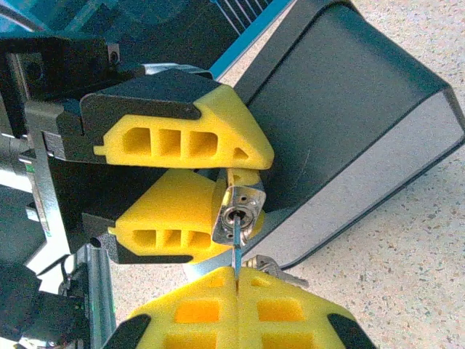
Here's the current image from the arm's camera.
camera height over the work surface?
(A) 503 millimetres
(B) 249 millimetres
(B)
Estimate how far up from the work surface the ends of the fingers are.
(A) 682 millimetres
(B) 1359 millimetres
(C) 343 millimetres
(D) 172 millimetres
(D)
